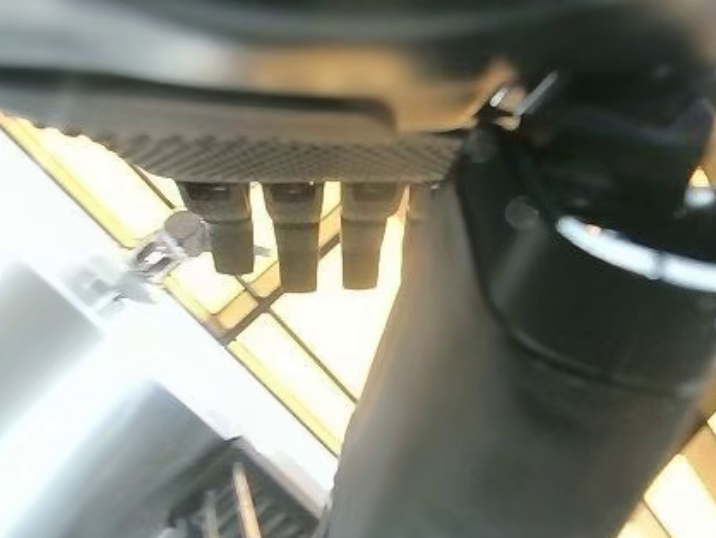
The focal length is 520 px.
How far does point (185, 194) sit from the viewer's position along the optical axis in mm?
110

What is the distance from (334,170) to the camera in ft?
0.269

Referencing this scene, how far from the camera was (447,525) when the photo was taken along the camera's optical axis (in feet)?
0.219

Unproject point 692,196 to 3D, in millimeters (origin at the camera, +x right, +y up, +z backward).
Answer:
(36, 8, -58)

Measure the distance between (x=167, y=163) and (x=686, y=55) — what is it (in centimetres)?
6.5

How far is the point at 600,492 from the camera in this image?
59 millimetres

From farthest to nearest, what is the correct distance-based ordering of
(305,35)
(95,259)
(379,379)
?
(95,259) > (379,379) > (305,35)

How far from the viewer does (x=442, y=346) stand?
60mm

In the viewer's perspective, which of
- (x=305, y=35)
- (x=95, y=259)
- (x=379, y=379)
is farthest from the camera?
(x=95, y=259)

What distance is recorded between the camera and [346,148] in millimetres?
75

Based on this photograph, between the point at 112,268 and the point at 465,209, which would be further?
the point at 112,268

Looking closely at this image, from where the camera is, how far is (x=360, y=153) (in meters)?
0.077

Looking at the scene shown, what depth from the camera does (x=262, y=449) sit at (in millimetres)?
455

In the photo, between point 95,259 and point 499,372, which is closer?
point 499,372

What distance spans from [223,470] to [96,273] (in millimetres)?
193

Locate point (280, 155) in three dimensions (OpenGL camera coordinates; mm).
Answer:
(-11, 16, -78)

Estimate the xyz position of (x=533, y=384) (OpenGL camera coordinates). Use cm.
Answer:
(1.8, -1.2, -5.5)

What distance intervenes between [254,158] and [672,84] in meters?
0.053

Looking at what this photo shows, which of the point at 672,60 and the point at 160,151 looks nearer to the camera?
the point at 672,60

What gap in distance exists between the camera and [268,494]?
447mm

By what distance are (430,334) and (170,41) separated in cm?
4.0

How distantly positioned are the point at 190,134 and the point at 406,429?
4.7 cm
